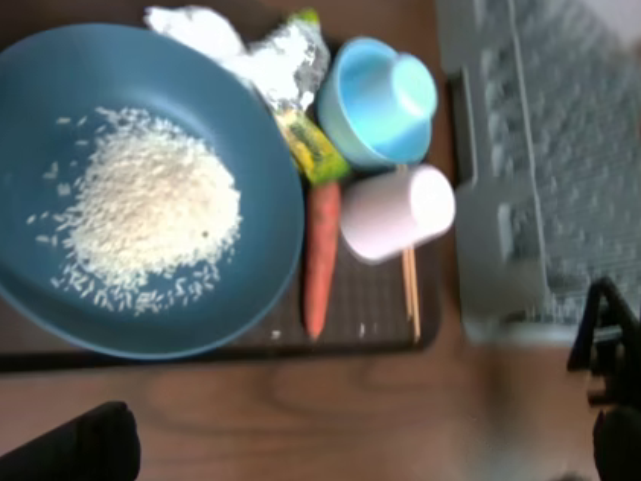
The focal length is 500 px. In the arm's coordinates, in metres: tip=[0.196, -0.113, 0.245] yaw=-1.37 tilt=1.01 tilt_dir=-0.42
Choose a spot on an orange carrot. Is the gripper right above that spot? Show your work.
Orange carrot: pixel (323, 195)
Going straight down, the gripper lands at: (51, 414)
Error right in the picture ~ 0.161 m
Error up in the picture ~ 0.173 m
Picture right, in the arm's axes = (cos(yaw), sin(yaw)) = (cos(-1.37), sin(-1.37)) = (0.199, -0.980)
Picture up, in the arm's axes = (-sin(yaw), cos(yaw)) = (0.980, 0.199)
Move = error right * picture right + error up * picture up = 0.161 * (0.199, -0.980) + 0.173 * (0.980, 0.199) = (0.202, -0.123) m
Target = tip + move = (0.196, -0.113) + (0.202, -0.123) = (0.398, -0.236) m
Length of the move = sqrt(0.202**2 + (-0.123)**2) = 0.237 m
Lined up (within 0.02 m)? 0.237 >= 0.02, so no
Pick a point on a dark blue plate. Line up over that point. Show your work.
Dark blue plate: pixel (79, 67)
Going straight down, the gripper lands at: (51, 414)
Error right in the picture ~ -0.025 m, after correcting for the viewing angle (in raw pixels, the point is right of the landing spot)
Error up in the picture ~ 0.202 m
Picture right, in the arm's axes = (cos(yaw), sin(yaw)) = (cos(-1.37), sin(-1.37)) = (0.199, -0.980)
Picture up, in the arm's axes = (-sin(yaw), cos(yaw)) = (0.980, 0.199)
Move = error right * picture right + error up * picture up = -0.025 * (0.199, -0.980) + 0.202 * (0.980, 0.199) = (0.193, 0.065) m
Target = tip + move = (0.196, -0.113) + (0.193, 0.065) = (0.389, -0.048) m
Length of the move = sqrt(0.193**2 + 0.065**2) = 0.204 m
Lined up before the move (within 0.02 m)? 0.204 >= 0.02, so no
